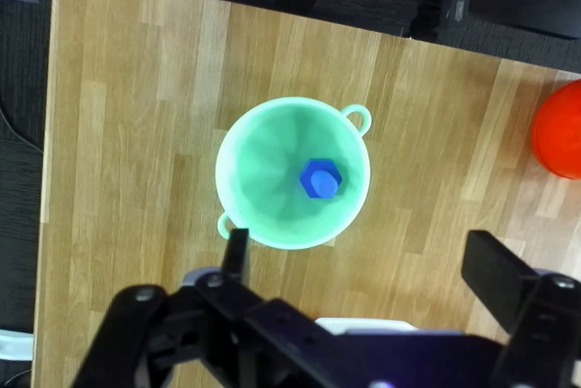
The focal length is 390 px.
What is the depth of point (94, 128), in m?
0.436
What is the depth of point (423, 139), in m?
0.449
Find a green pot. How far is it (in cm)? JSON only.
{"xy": [264, 178], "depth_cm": 45.7}
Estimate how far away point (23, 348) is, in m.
1.202
